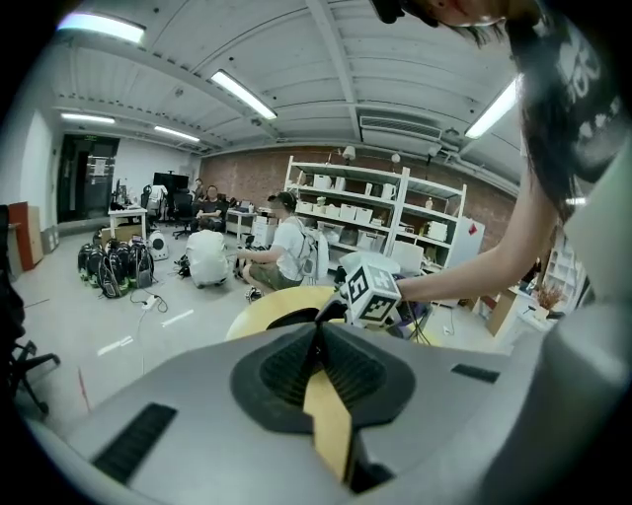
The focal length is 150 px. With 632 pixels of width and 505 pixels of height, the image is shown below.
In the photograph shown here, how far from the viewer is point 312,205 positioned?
2.560 m

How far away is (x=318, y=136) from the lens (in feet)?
9.181

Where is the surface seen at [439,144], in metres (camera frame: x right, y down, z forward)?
(1.948, -1.693, 1.651)

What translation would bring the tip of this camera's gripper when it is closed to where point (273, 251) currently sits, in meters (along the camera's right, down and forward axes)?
(-0.354, -0.052, 1.038)

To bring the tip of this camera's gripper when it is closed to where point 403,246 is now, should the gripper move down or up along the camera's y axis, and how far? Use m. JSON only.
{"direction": "up", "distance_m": 0.123}

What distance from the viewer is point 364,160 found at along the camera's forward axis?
8.413ft

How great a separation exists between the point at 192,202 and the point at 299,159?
2.861 metres

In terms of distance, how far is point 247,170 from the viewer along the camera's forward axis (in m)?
3.548

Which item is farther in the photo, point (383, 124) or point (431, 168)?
point (431, 168)

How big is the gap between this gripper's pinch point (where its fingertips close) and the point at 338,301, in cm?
22.2

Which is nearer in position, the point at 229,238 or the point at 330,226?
the point at 330,226

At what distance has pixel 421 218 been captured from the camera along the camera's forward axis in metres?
2.325

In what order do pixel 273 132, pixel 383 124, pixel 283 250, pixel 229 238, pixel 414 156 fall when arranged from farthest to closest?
pixel 229 238 → pixel 273 132 → pixel 414 156 → pixel 383 124 → pixel 283 250

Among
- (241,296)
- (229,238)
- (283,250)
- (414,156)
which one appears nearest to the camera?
(283,250)

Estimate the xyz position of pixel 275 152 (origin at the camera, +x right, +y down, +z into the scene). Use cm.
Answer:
(-103.0, -242.8, 320.3)

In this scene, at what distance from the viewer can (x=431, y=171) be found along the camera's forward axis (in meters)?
2.207

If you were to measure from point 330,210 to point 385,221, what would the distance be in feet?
3.467

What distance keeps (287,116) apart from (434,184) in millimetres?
2884

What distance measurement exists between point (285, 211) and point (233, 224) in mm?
3300

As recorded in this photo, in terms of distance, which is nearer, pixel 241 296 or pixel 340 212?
pixel 241 296

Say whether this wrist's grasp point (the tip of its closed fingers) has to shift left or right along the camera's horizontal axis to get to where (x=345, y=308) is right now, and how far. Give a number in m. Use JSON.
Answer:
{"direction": "right", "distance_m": 0.054}

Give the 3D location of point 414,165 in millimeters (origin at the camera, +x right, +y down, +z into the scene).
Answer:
(1818, -1608, 2272)

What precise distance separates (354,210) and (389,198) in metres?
0.588

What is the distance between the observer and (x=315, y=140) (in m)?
2.752

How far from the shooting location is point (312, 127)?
2616mm

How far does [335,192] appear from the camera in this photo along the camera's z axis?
7.548 ft

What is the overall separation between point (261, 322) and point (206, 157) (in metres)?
6.291
